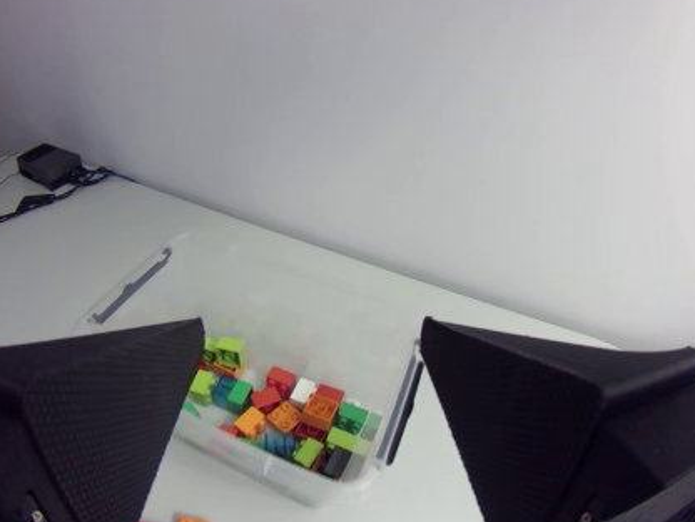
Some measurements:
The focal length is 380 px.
What's the depth of pixel <553, 47> in this frame?
[A] 14.7 inches
[B] 29.8 inches
Answer: A
How far back from the lens is pixel <141, 238>?
[A] 49.5 inches
[B] 25.6 inches
Answer: B
Work out how far pixel <181, 54> is from the camera's viewpoint.
[A] 11.7 inches
[B] 6.1 inches
[C] 22.7 inches
Answer: C
What's the depth of pixel <607, 332> in this frame?
[A] 48.7 inches
[B] 231.7 inches
[C] 106.2 inches
[D] 22.3 inches
Answer: D
Any idea how far pixel <607, 332> is from pixel <553, 47>?
[A] 19.2 inches
[B] 13.7 inches
Answer: A
How far apart, point to point, are pixel <141, 238> and pixel <281, 96>?
[A] 14.8 inches
[B] 24.7 inches
[C] 41.1 inches
Answer: A
What's the distance to pixel <538, 184> from the camera position?
[A] 19.2 inches
[B] 12.9 inches
[C] 8.6 inches
[D] 28.7 inches
Answer: A
How far apart are pixel <538, 184> and pixel <351, 49> in real space, point to point?
[A] 7.1 inches
[B] 23.5 inches
[C] 12.9 inches
[D] 42.8 inches
Answer: C
